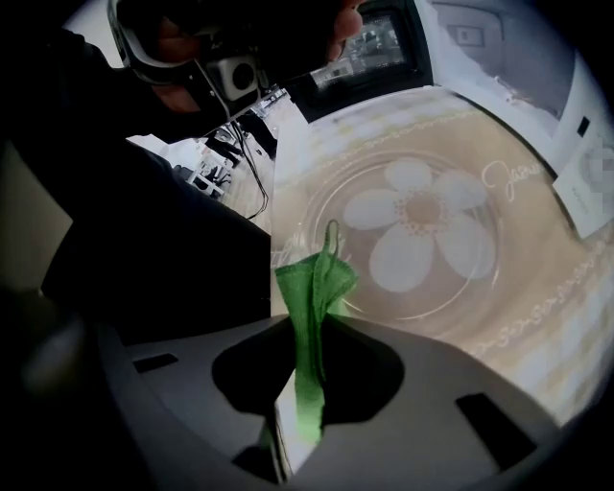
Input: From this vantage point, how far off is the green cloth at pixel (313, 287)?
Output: 9.7 cm.
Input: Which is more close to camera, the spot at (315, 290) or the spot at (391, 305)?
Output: The spot at (315, 290).
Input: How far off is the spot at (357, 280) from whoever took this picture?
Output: 15.0 cm.
